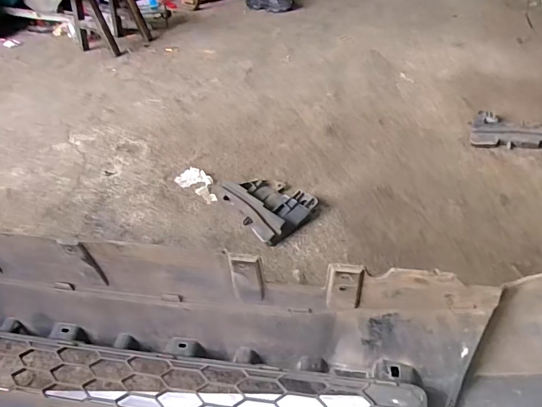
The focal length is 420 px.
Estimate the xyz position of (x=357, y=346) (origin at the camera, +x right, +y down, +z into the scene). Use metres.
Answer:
(0.123, 0.204, 0.602)

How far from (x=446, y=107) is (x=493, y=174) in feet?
1.136

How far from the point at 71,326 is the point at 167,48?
4.768 feet

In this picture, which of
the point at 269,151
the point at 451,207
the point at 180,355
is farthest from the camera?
the point at 269,151

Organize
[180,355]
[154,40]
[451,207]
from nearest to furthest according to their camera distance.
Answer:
[180,355]
[451,207]
[154,40]

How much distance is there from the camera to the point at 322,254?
2.905 feet

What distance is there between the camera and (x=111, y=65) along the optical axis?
1681 mm

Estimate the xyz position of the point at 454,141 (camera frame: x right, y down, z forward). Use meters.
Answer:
(0.512, -0.172, 1.179)

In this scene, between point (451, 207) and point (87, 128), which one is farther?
point (87, 128)

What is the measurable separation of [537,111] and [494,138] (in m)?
0.219

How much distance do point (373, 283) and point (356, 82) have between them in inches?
43.85

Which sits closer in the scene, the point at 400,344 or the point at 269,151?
the point at 400,344

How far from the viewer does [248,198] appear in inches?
38.38

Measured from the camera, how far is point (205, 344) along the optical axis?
2.127 ft

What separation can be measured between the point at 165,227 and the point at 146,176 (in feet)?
0.685

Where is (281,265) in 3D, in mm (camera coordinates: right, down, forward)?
(21, 128, 874)

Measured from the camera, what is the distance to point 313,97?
1.426 m

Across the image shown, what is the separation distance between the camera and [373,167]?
43.56 inches

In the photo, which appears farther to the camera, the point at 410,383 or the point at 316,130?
the point at 316,130

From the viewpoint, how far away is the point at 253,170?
1.121 m

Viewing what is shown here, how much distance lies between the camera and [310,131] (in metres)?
1.272

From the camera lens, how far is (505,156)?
1112 millimetres

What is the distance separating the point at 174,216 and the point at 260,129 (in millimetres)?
429
